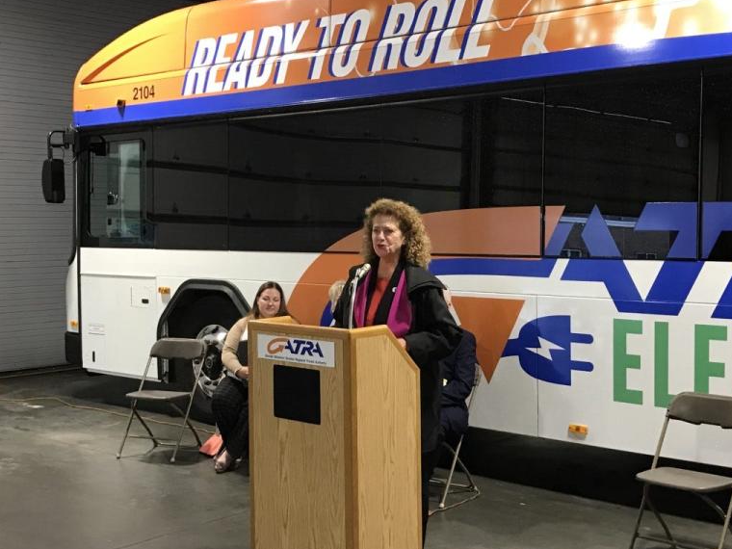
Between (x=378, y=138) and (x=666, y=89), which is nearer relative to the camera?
(x=666, y=89)

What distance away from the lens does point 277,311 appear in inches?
241

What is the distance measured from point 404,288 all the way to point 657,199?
1687mm

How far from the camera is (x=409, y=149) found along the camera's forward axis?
19.2 feet

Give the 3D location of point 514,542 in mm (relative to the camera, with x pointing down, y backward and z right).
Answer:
(1328, -4727, 737)

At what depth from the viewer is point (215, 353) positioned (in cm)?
743

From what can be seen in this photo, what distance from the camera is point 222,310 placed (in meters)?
7.30

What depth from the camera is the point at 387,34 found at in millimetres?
5912

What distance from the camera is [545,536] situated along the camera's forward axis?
4824 mm

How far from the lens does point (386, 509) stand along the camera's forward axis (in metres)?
3.74

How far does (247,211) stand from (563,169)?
8.38 ft

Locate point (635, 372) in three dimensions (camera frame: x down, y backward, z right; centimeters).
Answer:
(51, -499, 141)

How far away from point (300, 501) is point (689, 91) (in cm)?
280

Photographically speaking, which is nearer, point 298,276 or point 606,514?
point 606,514

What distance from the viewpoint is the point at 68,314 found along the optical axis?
335 inches

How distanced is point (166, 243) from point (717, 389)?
14.5ft

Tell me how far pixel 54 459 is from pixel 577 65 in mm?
4229

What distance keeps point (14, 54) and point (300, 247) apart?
5.29m

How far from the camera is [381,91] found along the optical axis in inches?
234

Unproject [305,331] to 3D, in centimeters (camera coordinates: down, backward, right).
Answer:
(22, -373, -23)
